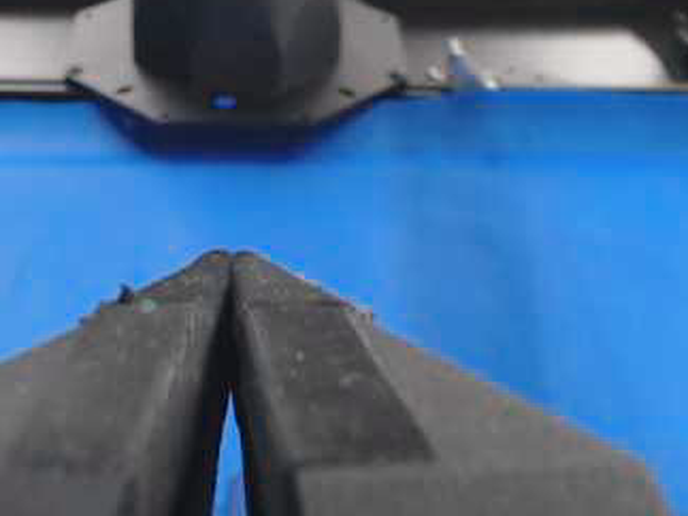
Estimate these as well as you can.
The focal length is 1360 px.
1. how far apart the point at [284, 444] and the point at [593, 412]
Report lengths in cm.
Roughly 51.5 cm in a straight line.
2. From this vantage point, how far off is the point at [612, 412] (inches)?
About 23.8 in from the camera.
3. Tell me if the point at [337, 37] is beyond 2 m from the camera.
no
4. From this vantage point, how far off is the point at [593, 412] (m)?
0.604 m, roughly.
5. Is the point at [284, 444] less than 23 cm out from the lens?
yes
